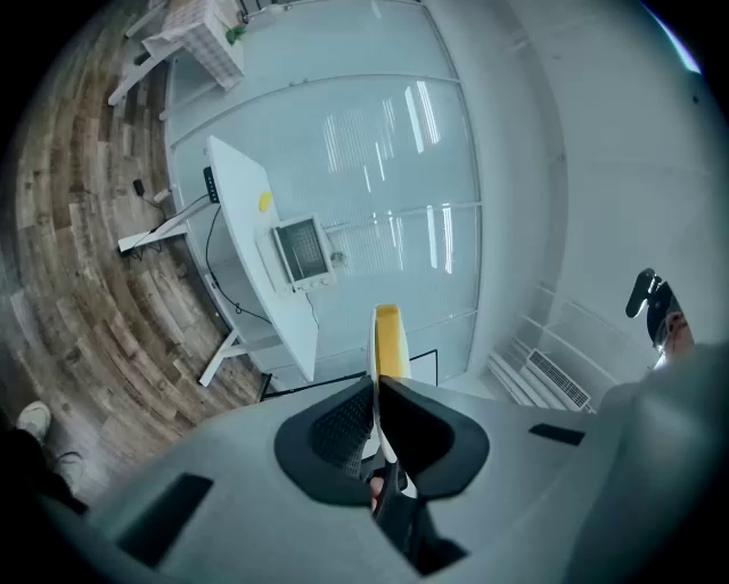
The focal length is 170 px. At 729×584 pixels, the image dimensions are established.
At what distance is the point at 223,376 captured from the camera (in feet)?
3.294

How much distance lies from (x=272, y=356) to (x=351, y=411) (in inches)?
67.98

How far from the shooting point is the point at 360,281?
1371mm

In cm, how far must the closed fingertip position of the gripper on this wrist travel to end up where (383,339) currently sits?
2.2

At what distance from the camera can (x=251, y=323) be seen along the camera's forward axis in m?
1.321

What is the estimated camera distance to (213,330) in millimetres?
1067

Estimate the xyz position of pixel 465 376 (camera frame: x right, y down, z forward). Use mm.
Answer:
(1481, 1303, 2277)

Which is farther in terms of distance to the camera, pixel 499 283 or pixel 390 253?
pixel 499 283

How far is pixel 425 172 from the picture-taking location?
1105 mm

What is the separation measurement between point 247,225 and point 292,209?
527 millimetres

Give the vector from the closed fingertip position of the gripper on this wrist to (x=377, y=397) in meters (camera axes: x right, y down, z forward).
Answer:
(-0.002, 0.013, -0.012)

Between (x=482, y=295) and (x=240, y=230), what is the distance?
2.061 m

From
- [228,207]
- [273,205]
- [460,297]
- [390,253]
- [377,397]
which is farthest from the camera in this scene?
[460,297]

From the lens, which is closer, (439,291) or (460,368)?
(439,291)

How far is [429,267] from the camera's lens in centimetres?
143.4

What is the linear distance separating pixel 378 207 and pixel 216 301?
1492mm

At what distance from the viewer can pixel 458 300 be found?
1.643 metres

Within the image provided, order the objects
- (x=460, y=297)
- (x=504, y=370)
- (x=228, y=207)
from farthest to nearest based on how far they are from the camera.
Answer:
(x=504, y=370) > (x=460, y=297) > (x=228, y=207)

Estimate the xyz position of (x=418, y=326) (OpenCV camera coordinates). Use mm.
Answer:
(505, 351, 1676)

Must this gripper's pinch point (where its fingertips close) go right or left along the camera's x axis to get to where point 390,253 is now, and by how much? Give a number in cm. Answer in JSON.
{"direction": "right", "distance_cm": 16.2}

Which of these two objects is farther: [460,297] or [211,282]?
[460,297]

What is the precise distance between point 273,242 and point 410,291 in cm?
112.7

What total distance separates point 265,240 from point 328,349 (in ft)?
3.799

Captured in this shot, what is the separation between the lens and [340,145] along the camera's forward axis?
37.18 inches

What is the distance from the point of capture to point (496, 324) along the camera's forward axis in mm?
1903

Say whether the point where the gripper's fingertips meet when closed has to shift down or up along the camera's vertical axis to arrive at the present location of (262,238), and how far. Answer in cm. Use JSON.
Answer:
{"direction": "up", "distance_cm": 30.8}

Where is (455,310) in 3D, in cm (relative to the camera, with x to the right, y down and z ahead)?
(90.8, 19.8, 168.9)
